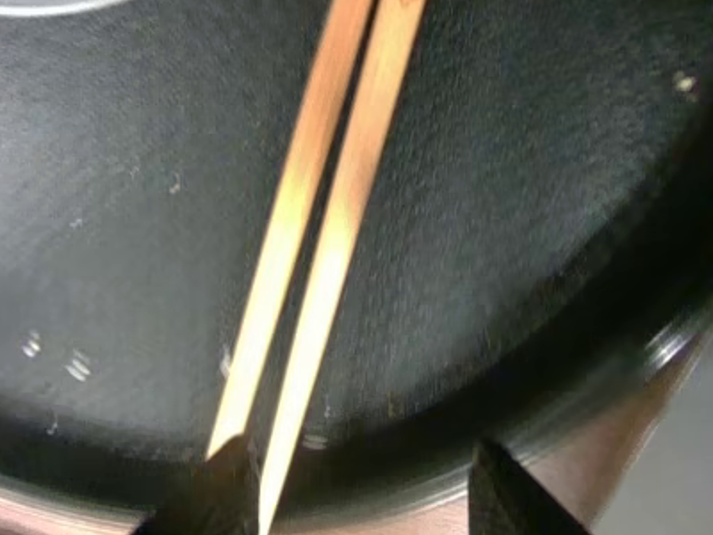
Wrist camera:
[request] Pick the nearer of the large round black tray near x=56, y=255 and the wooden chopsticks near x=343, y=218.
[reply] In this photo, of the large round black tray near x=56, y=255 and the wooden chopsticks near x=343, y=218, the one closer to the camera is the wooden chopsticks.
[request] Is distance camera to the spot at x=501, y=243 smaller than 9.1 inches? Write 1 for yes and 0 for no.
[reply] 1
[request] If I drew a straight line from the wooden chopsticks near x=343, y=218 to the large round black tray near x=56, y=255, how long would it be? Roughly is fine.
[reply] The real-world distance between the wooden chopsticks near x=343, y=218 and the large round black tray near x=56, y=255 is approximately 4 inches.
